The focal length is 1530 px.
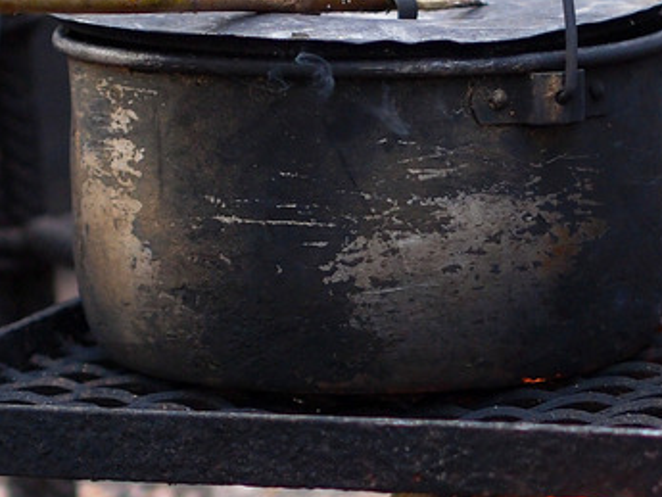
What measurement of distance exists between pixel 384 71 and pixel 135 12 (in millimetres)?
291

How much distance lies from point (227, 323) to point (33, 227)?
121 cm

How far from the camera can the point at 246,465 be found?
175 centimetres

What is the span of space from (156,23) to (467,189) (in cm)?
46

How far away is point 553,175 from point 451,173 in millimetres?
133

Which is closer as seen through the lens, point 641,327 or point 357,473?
point 357,473

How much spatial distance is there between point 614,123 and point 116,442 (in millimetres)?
721

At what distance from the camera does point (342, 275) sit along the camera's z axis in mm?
1830

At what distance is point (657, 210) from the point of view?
199cm

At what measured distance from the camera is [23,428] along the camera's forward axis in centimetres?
179

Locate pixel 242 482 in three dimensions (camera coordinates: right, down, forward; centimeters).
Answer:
(-10, 27, 176)

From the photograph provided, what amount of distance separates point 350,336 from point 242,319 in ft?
0.45

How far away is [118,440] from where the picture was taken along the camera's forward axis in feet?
5.84

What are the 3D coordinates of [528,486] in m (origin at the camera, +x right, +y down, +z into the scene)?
(0.22, 0.26, 1.67)

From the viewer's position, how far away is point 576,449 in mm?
1637

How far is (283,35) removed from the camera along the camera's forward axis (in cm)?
179

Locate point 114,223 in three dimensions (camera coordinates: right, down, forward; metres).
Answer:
(-0.28, -0.03, 1.98)

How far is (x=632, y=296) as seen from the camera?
6.48ft

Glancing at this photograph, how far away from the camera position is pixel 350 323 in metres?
1.84
